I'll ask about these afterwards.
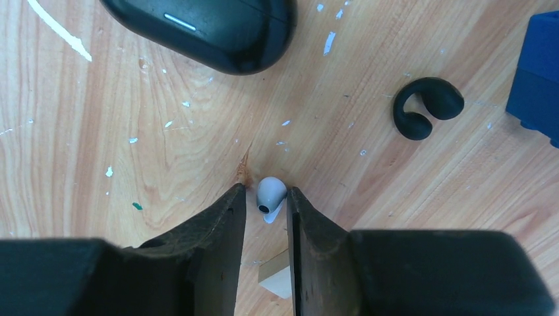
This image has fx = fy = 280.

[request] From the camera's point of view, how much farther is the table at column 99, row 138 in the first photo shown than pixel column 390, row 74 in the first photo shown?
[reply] 0.021 m
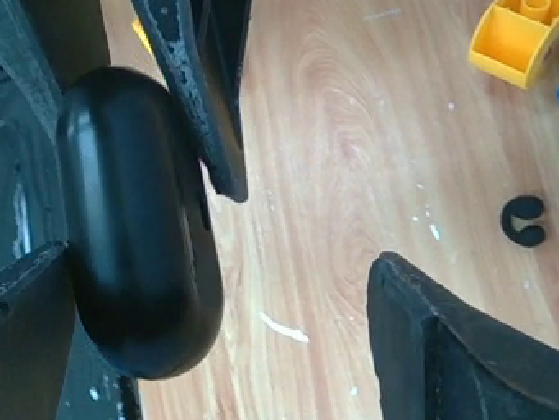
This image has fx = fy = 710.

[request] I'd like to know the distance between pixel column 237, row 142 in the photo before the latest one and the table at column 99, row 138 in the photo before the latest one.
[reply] 0.067 m
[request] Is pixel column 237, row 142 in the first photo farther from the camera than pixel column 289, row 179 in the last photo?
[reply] no
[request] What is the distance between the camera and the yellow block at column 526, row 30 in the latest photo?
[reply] 0.335 m
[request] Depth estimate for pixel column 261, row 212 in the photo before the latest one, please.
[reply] 0.148 m
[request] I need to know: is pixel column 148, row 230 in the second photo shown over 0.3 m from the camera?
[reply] no
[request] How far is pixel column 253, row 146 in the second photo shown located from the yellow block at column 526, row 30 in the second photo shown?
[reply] 0.180 m
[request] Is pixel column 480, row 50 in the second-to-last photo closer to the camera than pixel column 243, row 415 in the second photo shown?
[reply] yes
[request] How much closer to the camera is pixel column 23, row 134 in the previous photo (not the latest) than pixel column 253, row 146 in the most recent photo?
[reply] 0.309 m
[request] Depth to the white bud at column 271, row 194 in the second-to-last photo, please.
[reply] 0.143 m
